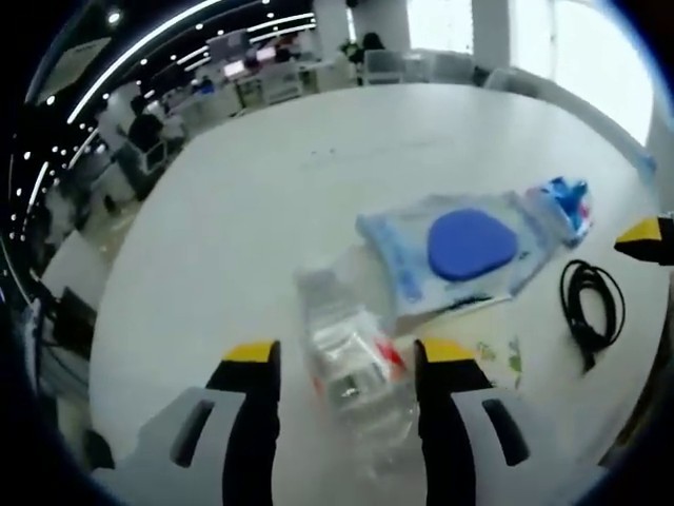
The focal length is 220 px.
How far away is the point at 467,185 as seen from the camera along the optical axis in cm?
26.7

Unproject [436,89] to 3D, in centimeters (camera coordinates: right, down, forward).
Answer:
(36.8, -64.6, 68.7)

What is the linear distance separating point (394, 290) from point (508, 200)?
0.20 meters

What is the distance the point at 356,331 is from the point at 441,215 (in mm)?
157

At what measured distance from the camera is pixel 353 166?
0.33 m

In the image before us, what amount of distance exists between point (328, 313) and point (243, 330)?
0.339 feet

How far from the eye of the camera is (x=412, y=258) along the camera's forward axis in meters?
0.19

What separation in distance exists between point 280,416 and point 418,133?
478 mm

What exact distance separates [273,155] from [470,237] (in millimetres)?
371

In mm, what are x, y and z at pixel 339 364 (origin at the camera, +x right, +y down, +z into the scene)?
(-3, 62, 109)

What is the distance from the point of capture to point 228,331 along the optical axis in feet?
0.59

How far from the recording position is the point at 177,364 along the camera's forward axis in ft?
0.52

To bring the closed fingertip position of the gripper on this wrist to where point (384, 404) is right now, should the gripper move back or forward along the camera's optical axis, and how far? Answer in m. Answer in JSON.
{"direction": "back", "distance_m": 0.031}

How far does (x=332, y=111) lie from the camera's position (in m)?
0.54

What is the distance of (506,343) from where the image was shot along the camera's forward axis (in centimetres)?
9.0

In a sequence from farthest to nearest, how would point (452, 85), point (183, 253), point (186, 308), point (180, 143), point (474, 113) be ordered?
1. point (180, 143)
2. point (452, 85)
3. point (474, 113)
4. point (183, 253)
5. point (186, 308)

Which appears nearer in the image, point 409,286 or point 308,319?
point 308,319

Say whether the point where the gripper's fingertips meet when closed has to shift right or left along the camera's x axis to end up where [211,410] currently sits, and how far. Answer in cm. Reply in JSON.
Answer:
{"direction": "left", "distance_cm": 4.2}

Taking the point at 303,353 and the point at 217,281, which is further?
the point at 217,281

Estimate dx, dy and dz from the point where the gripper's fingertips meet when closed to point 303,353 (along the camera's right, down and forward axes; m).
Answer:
(-0.031, 0.034, 0.038)

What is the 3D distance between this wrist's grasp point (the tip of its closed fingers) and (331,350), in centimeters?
1.3

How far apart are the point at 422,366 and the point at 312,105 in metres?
0.75

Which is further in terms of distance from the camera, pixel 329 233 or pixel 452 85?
pixel 452 85

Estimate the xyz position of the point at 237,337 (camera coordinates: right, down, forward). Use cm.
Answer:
(-10.0, 8.2, 17.6)

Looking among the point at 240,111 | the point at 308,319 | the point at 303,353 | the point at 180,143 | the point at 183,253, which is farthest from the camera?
the point at 240,111

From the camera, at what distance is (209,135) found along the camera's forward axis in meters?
0.66

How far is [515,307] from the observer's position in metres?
0.16
